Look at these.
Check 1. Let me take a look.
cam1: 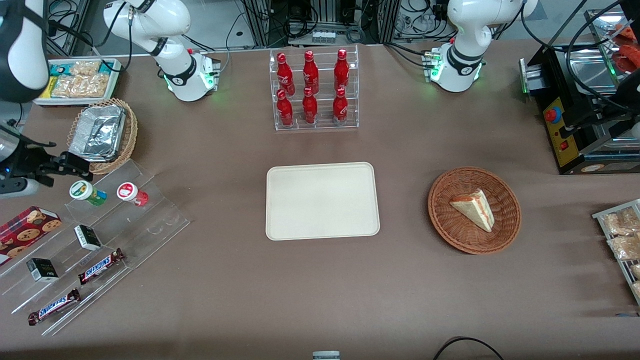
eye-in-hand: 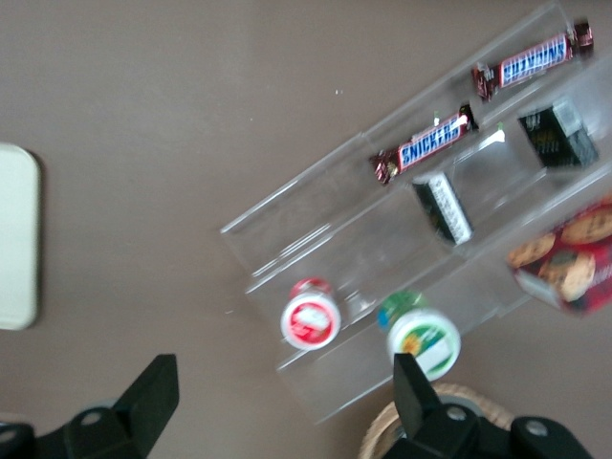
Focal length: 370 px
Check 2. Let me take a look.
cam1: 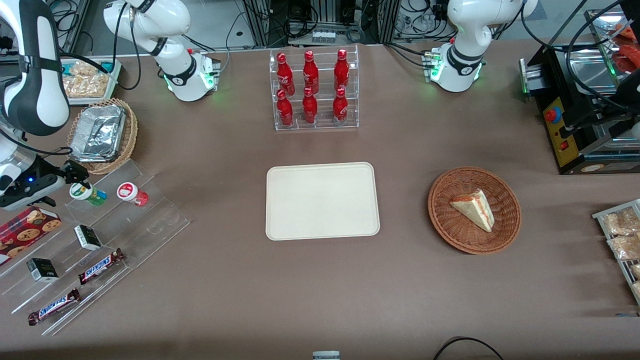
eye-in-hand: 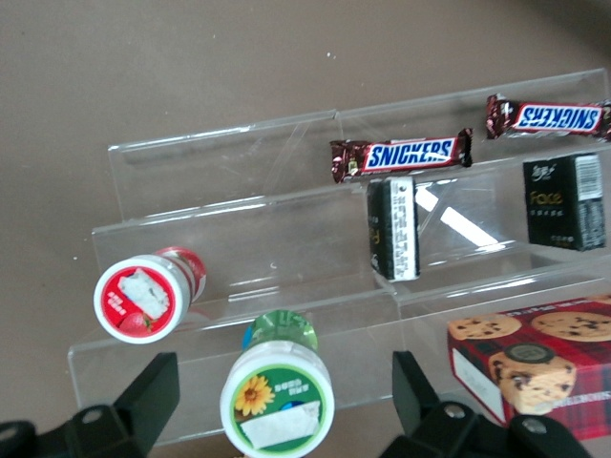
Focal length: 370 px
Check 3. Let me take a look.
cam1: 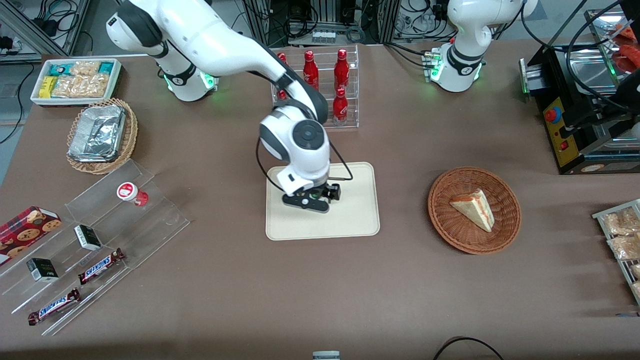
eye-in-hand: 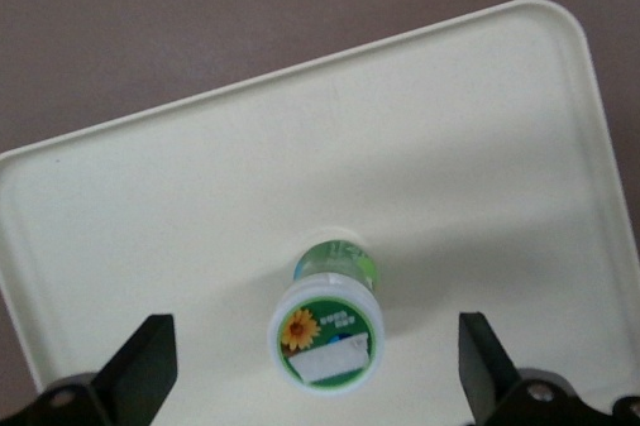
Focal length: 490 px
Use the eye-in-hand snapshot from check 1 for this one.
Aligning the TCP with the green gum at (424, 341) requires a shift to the right.
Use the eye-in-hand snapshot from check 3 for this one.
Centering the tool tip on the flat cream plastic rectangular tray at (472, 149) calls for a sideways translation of 3.3 inches to the right.
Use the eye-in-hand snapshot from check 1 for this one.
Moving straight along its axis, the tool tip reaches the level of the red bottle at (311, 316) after 7.9 inches.
